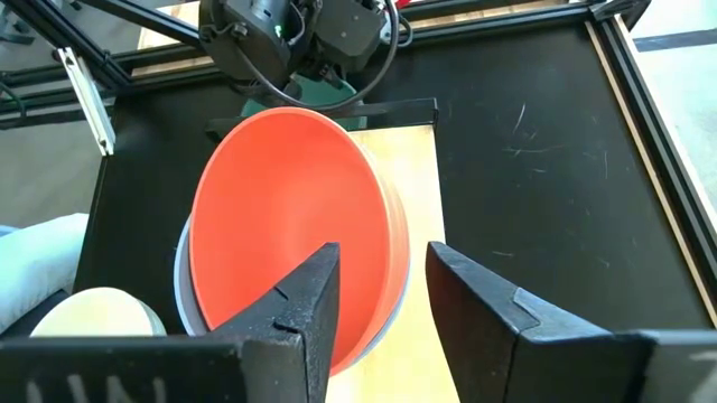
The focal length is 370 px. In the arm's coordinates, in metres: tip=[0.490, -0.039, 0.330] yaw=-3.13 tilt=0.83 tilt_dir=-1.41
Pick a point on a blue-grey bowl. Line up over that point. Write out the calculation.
Blue-grey bowl: at (183, 293)
Where the gripper would land: (413, 342)
Gap right in the image ≈ -0.135 m
Gap up in the image ≈ 0.019 m
Image right, in the arm's axes = (cos(yaw), sin(yaw)) = (cos(-3.13), sin(-3.13)) = (-1.000, -0.012)
Image up, in the arm's axes = (-sin(yaw), cos(yaw)) = (0.012, -1.000)
Move = gap right * image right + gap up * image up = -0.135 * (-1.000, -0.012) + 0.019 * (0.012, -1.000) = (0.135, -0.017) m
Target = tip + move = (0.490, -0.039) + (0.135, -0.017) = (0.625, -0.056) m
Length of the move = sqrt(0.135^2 + (-0.017)^2) = 0.136 m
Lined up already (within 0.02 m)? 0.136 >= 0.02, so no
